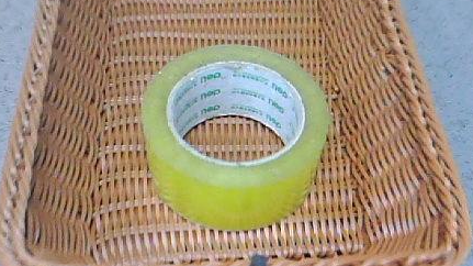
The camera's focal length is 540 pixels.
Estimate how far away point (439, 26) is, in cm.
46.9
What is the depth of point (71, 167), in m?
0.329
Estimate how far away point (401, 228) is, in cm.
30.9
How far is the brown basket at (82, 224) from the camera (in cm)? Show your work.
Actual size ≈ 24.2 cm
Edge pixels: (11, 130), (442, 130)
Size in pixels = 442 - 11 = 431 px
Distance from the camera = focal length · actual size / size in pixels = 540 · 24.2 / 431 = 30.3 cm
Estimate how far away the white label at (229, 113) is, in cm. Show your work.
Actual size ≈ 8.1 cm
Edge pixels: (167, 113), (304, 113)
Size in pixels = 304 - 167 = 137 px
Distance from the camera = focal length · actual size / size in pixels = 540 · 8.1 / 137 = 31.9 cm
